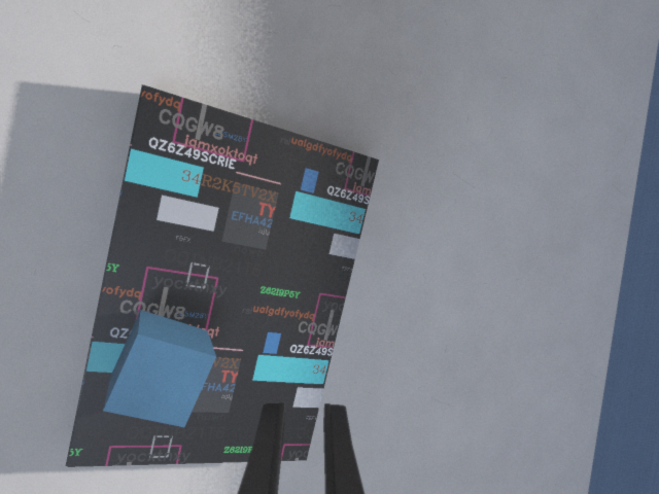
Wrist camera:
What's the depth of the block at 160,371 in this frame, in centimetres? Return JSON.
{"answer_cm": 19.5}

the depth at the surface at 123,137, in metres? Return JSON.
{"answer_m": 0.232}

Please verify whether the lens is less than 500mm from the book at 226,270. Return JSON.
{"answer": true}

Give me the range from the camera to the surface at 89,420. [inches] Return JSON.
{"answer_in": 8.8}

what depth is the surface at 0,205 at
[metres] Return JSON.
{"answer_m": 0.215}

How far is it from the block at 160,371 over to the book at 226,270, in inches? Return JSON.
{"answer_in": 2.6}

